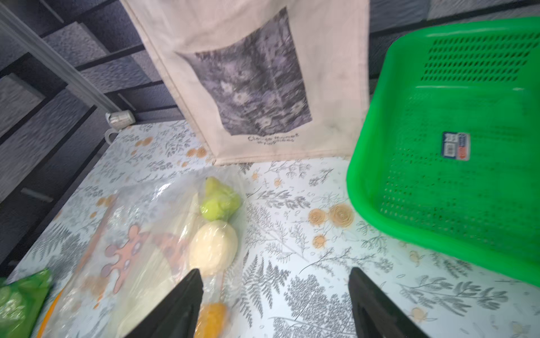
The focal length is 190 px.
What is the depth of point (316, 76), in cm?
28.0
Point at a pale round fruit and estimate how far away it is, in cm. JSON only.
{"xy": [214, 242], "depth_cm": 31.5}
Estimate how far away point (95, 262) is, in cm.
42.8
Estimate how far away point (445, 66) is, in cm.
35.5
